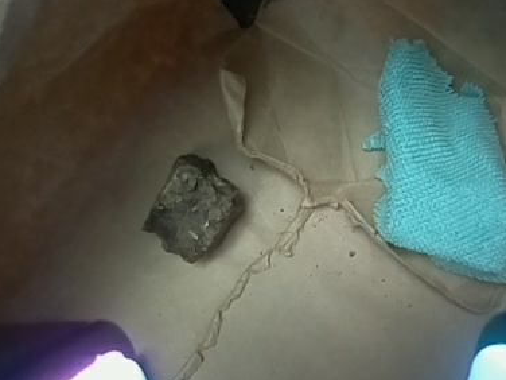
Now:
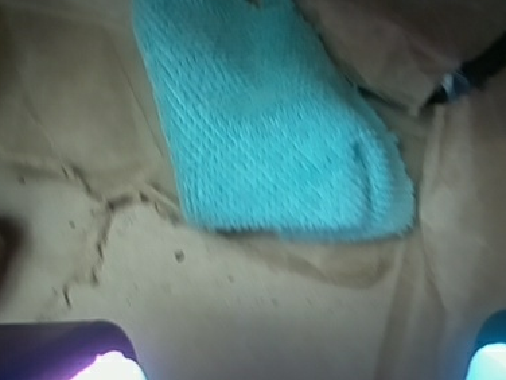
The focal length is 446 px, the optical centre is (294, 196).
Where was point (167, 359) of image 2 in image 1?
[331, 322]
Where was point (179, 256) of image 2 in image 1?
[352, 254]
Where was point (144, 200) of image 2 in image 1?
[339, 208]
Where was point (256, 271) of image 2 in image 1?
[405, 280]
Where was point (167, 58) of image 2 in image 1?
[399, 124]
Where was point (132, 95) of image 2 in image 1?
[345, 127]
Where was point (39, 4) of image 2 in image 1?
[293, 41]
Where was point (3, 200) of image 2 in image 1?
[236, 178]
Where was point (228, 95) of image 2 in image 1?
[435, 162]
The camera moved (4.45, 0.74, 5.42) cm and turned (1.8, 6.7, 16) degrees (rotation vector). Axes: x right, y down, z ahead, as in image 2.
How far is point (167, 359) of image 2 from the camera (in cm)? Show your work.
Match in image 1: (331, 322)
Lens distortion: small
With the camera's turn undone = (331, 322) rotated by (-1.8, -6.7, -16) degrees = (315, 328)
Parallax in x = 315 - 167 = 148 px
Pixels from centre = 315 - 294 = 21 px
Depth = (focal length * move right - pixels from centre * move ahead) / parallax = (446 * 4.45 - 21 * 5.42) / 148 = (1984.7 - 113.82) / 148 = 1870.88 / 148 = 12.6 cm
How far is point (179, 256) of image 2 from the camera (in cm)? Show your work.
Match in image 1: (352, 254)
Lens distortion: small
With the camera's turn undone = (352, 254) rotated by (-1.8, -6.7, -16) degrees = (316, 257)
Parallax in x = 316 - 179 = 137 px
Pixels from centre = 316 - 294 = 22 px
Depth = (focal length * move right - pixels from centre * move ahead) / parallax = (446 * 4.45 - 22 * 5.42) / 137 = (1984.7 - 119.24) / 137 = 1865.46 / 137 = 13.6 cm
